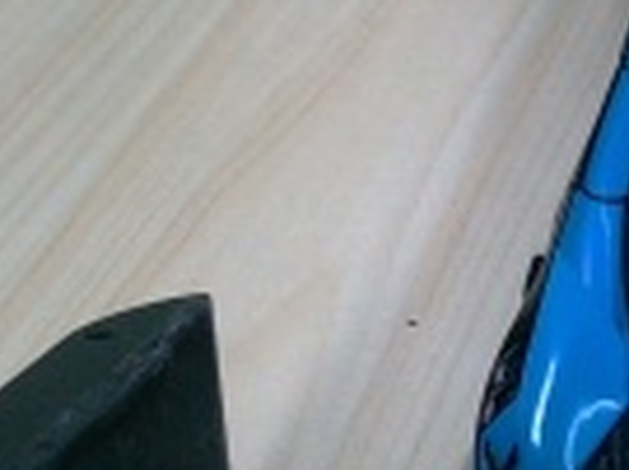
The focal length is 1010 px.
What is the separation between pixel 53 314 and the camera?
187 mm

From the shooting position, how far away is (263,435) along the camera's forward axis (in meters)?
0.159

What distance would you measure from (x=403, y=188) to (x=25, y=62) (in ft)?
0.308

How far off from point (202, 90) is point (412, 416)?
86mm

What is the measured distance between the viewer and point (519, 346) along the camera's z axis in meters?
0.126

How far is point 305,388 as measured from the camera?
0.160m

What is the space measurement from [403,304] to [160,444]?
0.264ft

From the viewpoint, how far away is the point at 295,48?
205 millimetres

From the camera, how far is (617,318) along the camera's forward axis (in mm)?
121

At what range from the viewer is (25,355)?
0.184 meters

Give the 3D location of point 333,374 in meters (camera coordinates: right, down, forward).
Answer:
(0.004, 0.022, 0.160)

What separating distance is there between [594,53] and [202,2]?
0.280 feet

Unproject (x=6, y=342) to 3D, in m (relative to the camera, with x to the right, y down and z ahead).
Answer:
(-0.050, 0.018, 0.187)

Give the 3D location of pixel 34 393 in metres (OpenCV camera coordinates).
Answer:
(-0.020, 0.012, 0.082)

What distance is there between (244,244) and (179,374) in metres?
0.092

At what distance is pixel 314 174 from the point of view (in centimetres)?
18.5

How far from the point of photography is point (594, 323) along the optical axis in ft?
0.400
